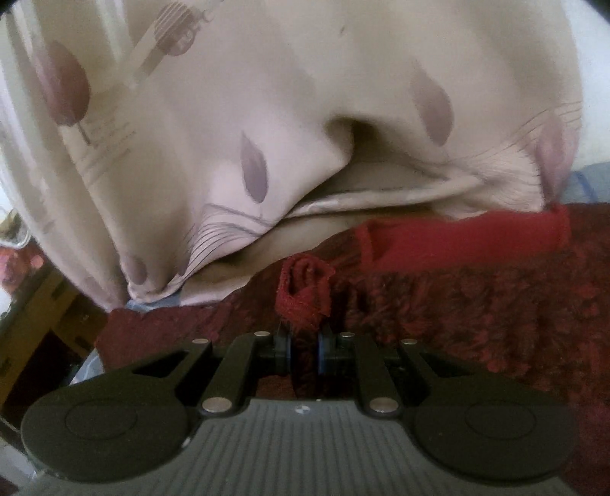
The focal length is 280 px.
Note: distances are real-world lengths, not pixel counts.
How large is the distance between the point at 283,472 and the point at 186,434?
0.021m

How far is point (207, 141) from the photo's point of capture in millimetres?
351

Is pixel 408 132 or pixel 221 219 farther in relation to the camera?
pixel 221 219

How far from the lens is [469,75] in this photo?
0.191m

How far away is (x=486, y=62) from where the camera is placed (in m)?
0.173

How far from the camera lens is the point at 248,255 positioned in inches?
14.57

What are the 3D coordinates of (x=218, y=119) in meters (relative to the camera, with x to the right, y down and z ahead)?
(-0.115, -0.179, 0.325)

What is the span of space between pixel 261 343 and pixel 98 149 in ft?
1.101

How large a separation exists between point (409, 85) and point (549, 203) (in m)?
0.165

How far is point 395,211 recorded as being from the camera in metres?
0.286

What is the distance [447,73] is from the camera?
19.7 centimetres

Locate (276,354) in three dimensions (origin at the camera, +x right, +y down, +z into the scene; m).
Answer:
(-0.011, 0.033, 0.094)

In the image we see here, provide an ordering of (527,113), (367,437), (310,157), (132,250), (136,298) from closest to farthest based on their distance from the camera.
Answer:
(367,437), (527,113), (310,157), (132,250), (136,298)

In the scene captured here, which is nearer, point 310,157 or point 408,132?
point 408,132

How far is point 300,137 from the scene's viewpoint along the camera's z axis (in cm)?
28.0

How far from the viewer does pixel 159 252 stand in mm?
395

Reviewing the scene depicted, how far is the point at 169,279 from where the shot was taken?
42.5cm

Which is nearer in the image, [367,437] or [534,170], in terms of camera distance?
[367,437]

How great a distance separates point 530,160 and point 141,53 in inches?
18.56

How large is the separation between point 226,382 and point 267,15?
264 mm

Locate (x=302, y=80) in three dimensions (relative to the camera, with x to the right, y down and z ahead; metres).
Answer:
(-0.004, -0.154, 0.213)

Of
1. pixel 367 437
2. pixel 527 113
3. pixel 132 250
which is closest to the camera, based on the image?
pixel 367 437
